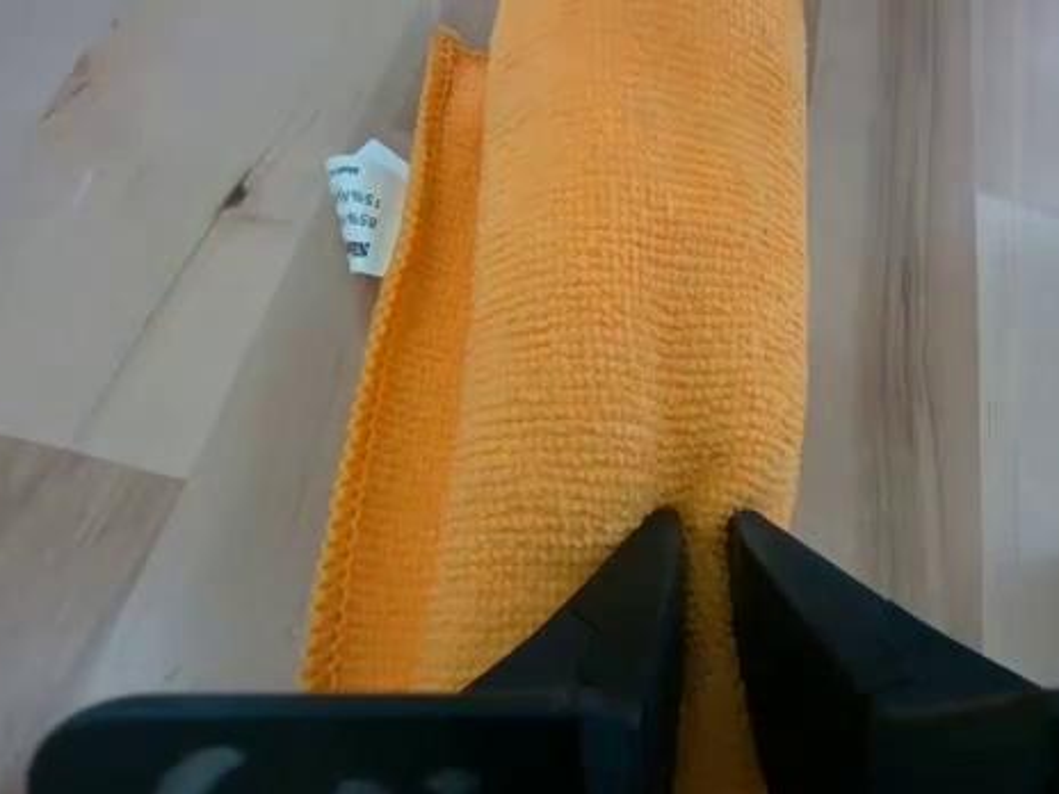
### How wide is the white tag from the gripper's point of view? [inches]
From the image, the width of the white tag is estimated at 0.4 inches.

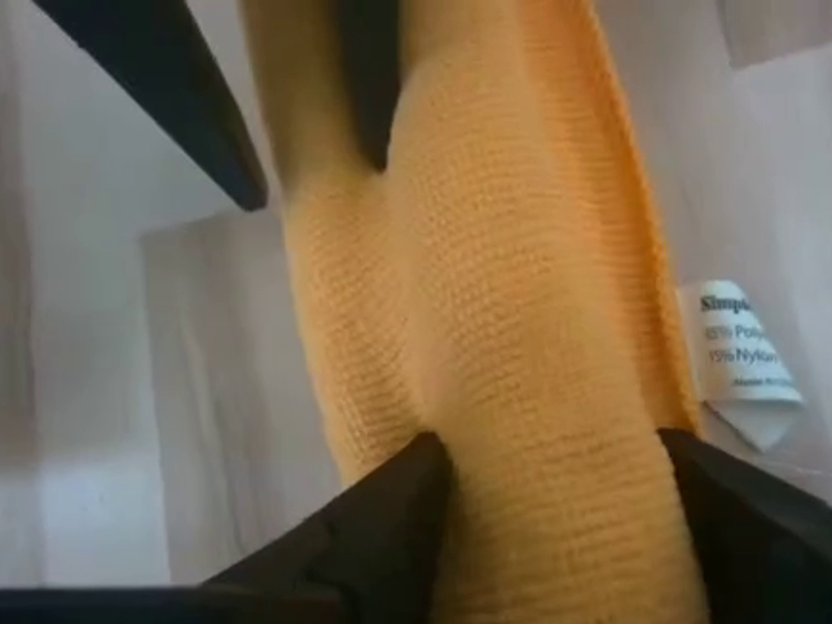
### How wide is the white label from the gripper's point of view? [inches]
From the image, the width of the white label is estimated at 0.6 inches.

